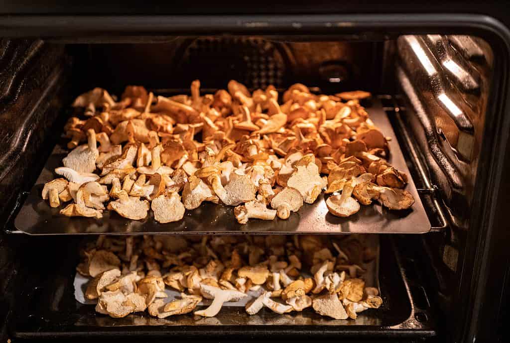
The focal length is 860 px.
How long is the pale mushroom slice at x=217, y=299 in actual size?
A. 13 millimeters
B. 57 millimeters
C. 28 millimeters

B. 57 millimeters

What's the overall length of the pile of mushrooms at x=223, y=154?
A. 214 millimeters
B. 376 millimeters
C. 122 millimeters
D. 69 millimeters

B. 376 millimeters

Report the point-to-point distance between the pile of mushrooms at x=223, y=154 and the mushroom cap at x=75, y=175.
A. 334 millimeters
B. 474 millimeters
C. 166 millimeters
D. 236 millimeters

C. 166 millimeters

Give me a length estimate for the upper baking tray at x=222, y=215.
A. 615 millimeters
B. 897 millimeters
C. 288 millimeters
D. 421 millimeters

D. 421 millimeters

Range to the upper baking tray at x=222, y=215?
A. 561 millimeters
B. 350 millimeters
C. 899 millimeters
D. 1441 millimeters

C. 899 millimeters

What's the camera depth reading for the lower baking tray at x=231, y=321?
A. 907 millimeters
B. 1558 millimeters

A. 907 millimeters

